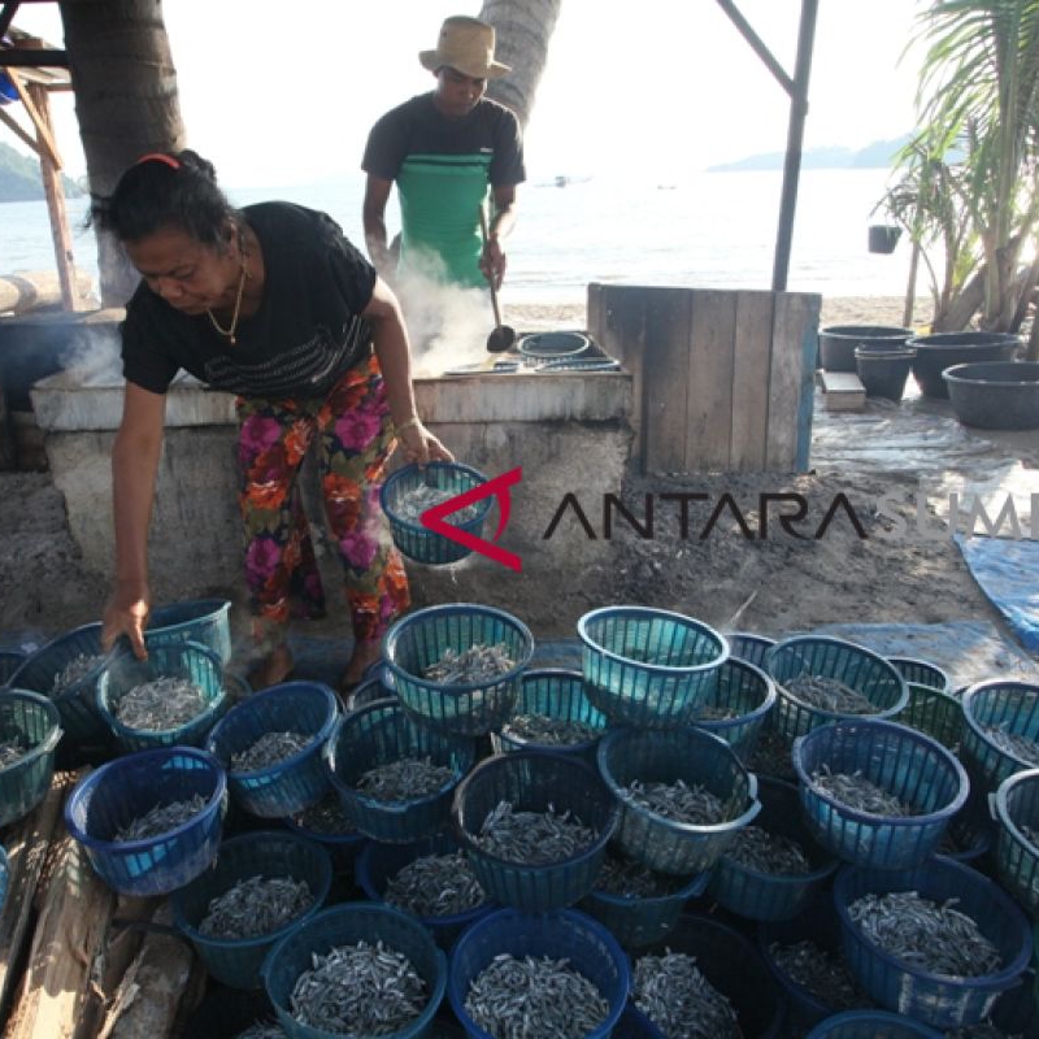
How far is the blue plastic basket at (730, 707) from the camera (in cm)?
268.0
